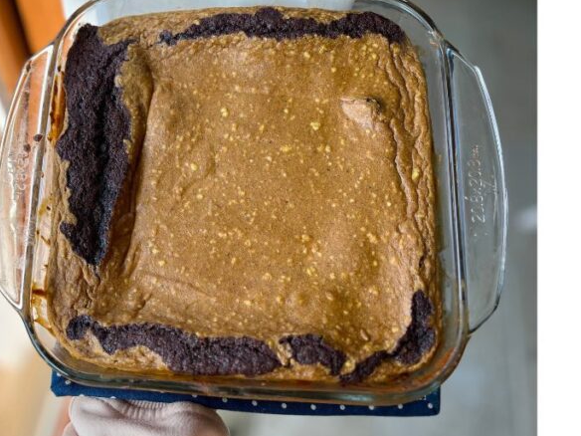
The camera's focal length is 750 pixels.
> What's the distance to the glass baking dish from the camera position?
Roughly 0.370 m.
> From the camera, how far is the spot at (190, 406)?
Roughly 0.395 m.
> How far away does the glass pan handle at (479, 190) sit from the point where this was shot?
Roughly 0.394 m.
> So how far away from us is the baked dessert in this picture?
Roughly 0.369 m.
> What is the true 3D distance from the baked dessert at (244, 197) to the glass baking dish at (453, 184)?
Roughly 0.103 m.
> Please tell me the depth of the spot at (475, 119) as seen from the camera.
Roughly 0.398 m.
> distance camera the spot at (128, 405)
Roughly 0.399 m.
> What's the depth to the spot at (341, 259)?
Roughly 0.363 m.
